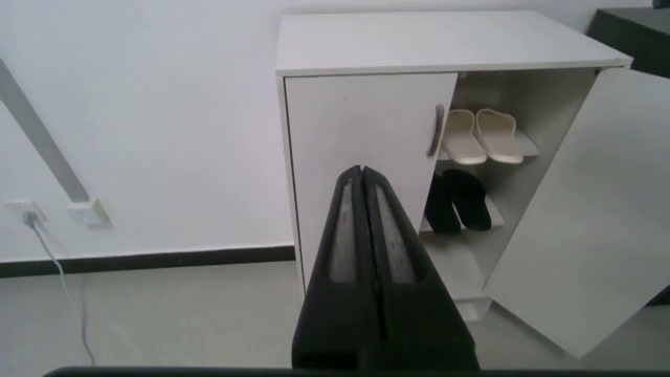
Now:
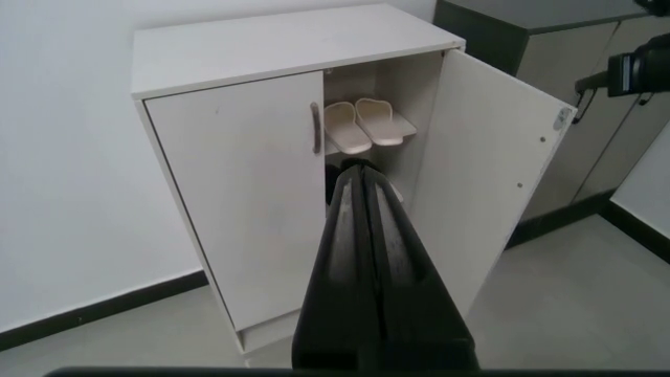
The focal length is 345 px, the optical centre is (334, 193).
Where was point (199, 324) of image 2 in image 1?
[273, 294]
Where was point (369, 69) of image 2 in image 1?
[496, 79]
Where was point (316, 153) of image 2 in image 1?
[429, 156]
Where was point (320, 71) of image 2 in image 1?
[455, 73]
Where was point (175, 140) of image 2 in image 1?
[302, 119]
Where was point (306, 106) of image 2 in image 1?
[431, 107]
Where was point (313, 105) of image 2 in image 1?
[439, 107]
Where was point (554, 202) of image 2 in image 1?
out of view
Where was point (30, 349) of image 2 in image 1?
[139, 276]
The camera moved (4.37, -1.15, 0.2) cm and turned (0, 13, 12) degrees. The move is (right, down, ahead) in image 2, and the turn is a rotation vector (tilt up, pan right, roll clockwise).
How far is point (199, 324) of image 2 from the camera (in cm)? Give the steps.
Match in image 1: (273, 294)
Lens distortion: small
Corrected for the turn = (273, 294) rotated by (0, -13, -12) degrees = (213, 320)
Parallax in x = 213 − 199 = 14 px
Pixels from centre = 213 − 334 = -121 px
Depth = (focal length × move right − pixels from centre × move ahead) ÷ parallax = (345 × 4.37 − (-121) × 0.2) ÷ 14 = (1507.65 − (-24.2)) ÷ 14 = 1531.85 ÷ 14 = 109.4 cm
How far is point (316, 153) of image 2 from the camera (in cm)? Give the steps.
Match in image 1: (429, 156)
Lens distortion: small
Corrected for the turn = (429, 156) rotated by (0, -13, -12) degrees = (340, 147)
Parallax in x = 340 − 316 = 24 px
Pixels from centre = 340 − 334 = 6 px
Depth = (focal length × move right − pixels from centre × move ahead) ÷ parallax = (345 × 4.37 − 6 × 0.2) ÷ 24 = (1507.65 − 1.2) ÷ 24 = 1506.45 ÷ 24 = 62.8 cm
